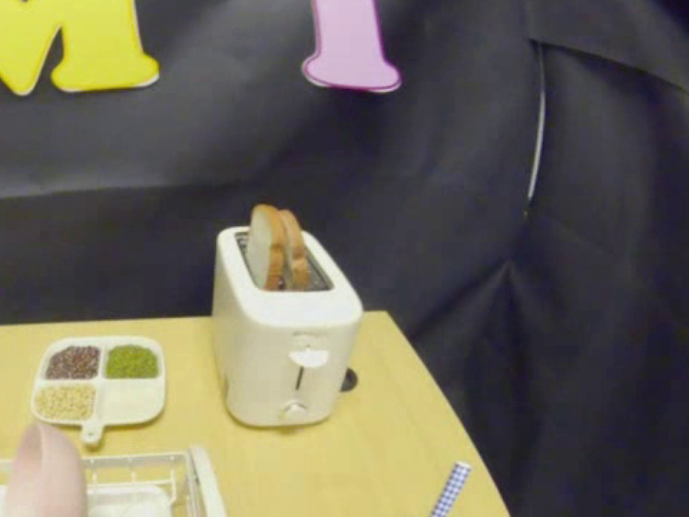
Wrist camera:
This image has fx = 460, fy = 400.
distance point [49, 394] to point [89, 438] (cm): 10.1
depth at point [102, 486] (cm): 33.7
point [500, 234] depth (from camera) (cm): 97.5
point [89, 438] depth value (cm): 38.5
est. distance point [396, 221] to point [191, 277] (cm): 39.0
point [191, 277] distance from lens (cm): 72.4
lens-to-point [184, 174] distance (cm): 65.3
